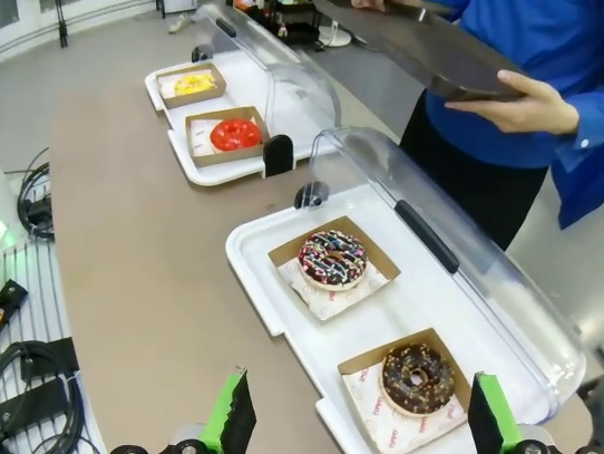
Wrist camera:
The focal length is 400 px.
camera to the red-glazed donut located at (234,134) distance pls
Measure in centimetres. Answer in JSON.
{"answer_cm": 67.8}
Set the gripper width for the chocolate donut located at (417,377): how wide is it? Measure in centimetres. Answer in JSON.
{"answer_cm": 8.9}
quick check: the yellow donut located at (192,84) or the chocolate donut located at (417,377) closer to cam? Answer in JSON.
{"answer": "chocolate donut"}
